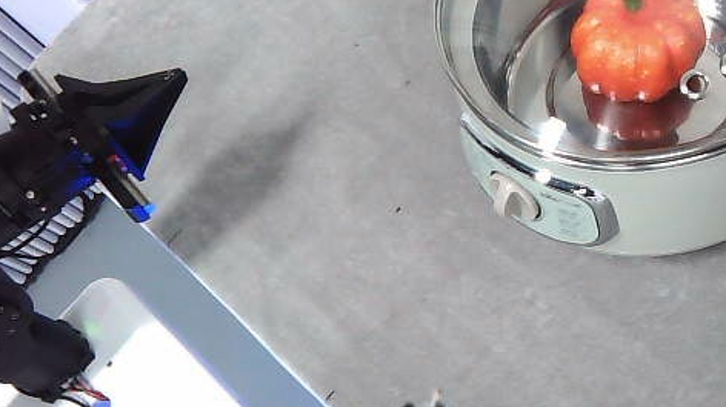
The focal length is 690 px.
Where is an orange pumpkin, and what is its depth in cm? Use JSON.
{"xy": [634, 43], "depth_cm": 43.1}
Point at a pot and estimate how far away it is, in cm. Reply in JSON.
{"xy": [723, 158], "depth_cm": 36.2}
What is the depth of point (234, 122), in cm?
64.4
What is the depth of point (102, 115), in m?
0.468
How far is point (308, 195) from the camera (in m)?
0.590
